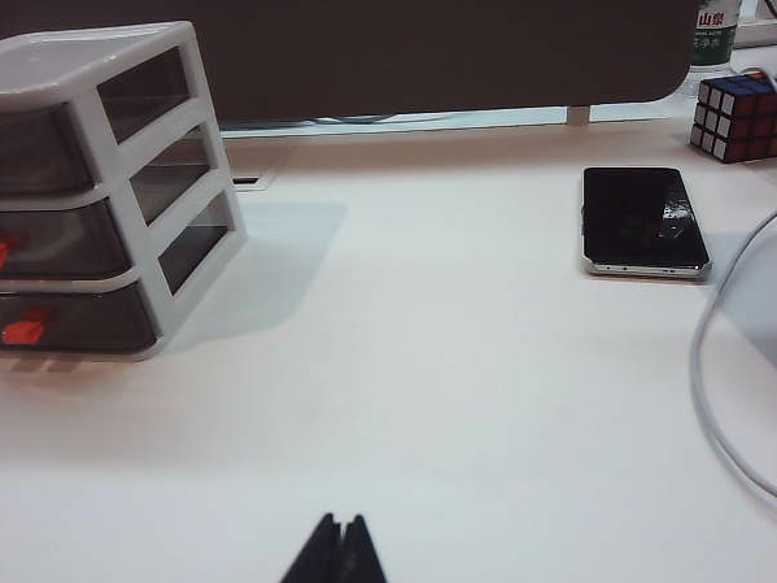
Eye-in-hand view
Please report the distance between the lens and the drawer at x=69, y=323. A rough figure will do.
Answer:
From the lens, the drawer at x=69, y=323 is about 339 mm away.
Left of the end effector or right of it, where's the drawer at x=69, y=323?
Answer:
Measured against the claw, the drawer at x=69, y=323 lies left.
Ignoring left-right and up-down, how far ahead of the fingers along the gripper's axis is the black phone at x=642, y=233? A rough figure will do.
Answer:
Only counting the approach direction, the black phone at x=642, y=233 is forward of the fingertip plane by 318 mm.
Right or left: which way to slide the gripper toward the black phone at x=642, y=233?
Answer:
To line up with the black phone at x=642, y=233, the gripper must shift right.
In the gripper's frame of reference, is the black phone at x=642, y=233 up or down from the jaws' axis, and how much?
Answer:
The TCP, moving up or down in the gripper's own frame to center on the black phone at x=642, y=233, needs to go 87 mm down.
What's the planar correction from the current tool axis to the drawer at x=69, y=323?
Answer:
In the tool frame, pointing the fingers straight at the drawer at x=69, y=323 calls for a shift of 185 mm left and 103 mm down.
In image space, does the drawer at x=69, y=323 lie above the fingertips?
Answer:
Yes.
